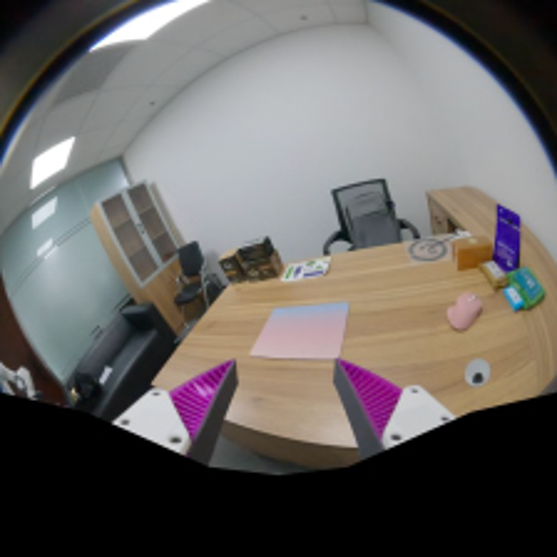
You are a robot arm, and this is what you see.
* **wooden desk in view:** Yes.
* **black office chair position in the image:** (366,217)
